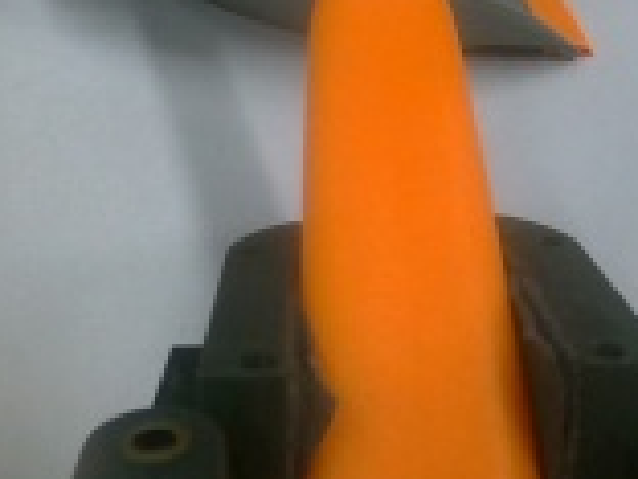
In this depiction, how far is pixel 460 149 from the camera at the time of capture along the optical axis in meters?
0.099

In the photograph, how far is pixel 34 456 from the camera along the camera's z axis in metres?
0.150

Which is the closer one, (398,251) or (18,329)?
(398,251)

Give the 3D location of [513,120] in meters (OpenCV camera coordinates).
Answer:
(0.049, -0.030, 0.223)

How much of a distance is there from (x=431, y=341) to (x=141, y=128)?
0.479 feet

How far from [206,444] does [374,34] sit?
0.058 m

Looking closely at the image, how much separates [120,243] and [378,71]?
9.9 centimetres

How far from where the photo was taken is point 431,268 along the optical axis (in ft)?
0.291

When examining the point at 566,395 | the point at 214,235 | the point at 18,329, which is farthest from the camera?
the point at 214,235

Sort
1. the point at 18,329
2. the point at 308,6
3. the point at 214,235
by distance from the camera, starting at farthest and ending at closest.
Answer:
the point at 308,6, the point at 214,235, the point at 18,329

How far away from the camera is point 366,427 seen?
0.079 meters

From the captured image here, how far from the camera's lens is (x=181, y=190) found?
200 millimetres

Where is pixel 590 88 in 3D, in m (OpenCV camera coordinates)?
(0.072, -0.040, 0.234)

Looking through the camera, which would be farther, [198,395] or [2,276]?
[2,276]

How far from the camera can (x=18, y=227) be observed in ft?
0.621

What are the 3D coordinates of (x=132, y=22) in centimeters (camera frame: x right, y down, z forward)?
(-5.2, -6.0, 24.7)

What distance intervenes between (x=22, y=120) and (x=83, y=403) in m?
0.087

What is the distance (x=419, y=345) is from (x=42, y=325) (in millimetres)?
107

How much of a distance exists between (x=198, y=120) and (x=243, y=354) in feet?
0.481

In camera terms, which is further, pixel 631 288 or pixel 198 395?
pixel 631 288

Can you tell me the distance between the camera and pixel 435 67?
0.105m

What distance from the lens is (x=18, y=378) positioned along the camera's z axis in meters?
0.161

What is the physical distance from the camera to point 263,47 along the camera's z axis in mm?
241
